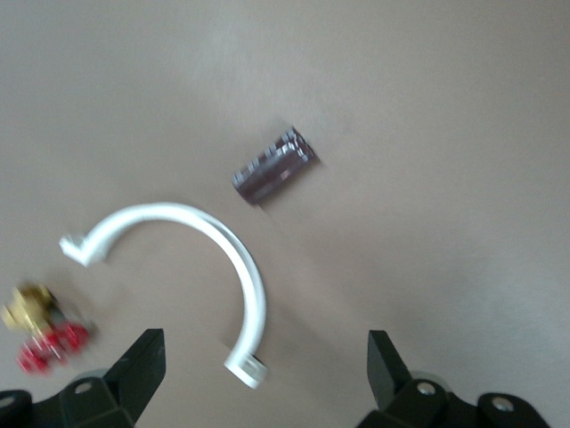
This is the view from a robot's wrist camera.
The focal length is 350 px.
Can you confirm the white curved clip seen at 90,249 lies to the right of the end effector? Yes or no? No.
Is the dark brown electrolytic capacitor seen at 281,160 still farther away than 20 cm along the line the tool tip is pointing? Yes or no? No.
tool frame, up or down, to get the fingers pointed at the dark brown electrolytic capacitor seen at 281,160 Up.
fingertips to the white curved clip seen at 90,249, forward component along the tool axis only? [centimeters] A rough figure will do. About 12 cm.
